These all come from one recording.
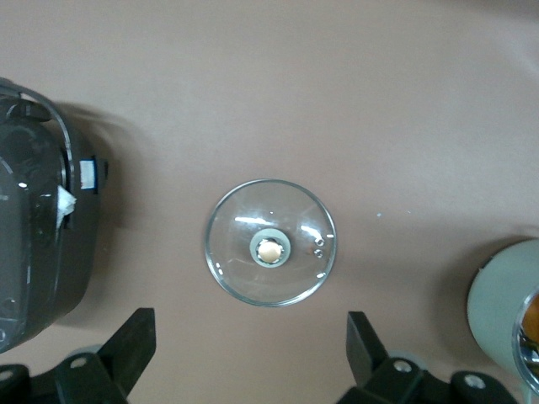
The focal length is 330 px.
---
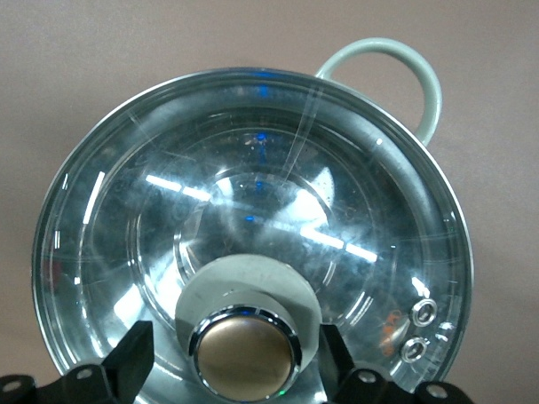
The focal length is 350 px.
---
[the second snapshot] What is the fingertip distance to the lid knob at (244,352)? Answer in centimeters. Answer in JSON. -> {"value_cm": 3.4}
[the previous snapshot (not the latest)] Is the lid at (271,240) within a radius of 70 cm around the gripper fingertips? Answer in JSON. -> {"value": true}
